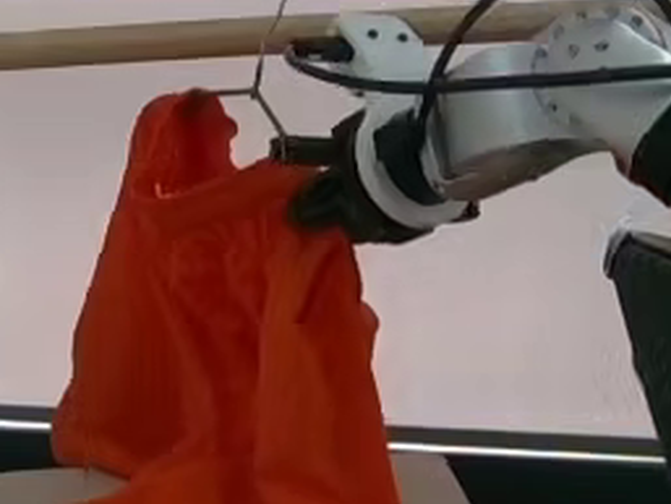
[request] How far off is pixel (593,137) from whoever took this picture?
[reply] about 46.0 centimetres
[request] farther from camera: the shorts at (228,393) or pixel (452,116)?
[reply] the shorts at (228,393)
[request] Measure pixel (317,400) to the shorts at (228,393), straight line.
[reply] about 8.1 centimetres
